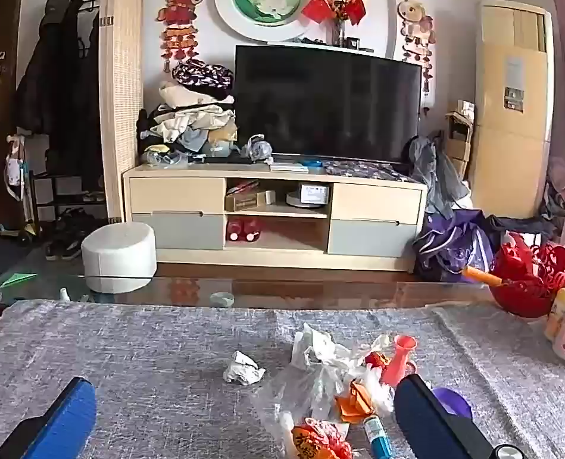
The distance between the lens and the surface at column 412, row 130 is 2.04 m.
The distance of the surface at column 494, row 401 from the surface at column 448, row 203 is about 1.61 m.
The distance from the camera to the surface at column 448, row 203 comes out to 1.85 m.
How much farther the surface at column 430, row 12 is than the surface at column 205, row 377 from the camera: 1.50 m.
Measured point to point, the surface at column 430, row 12 and the surface at column 205, row 377 are 2.45 m apart.
In the comparison between the surface at column 223, row 381 and the surface at column 372, row 178, the closer to the camera is the surface at column 223, row 381.
The camera is separated from the surface at column 494, row 401 by 0.40 m.
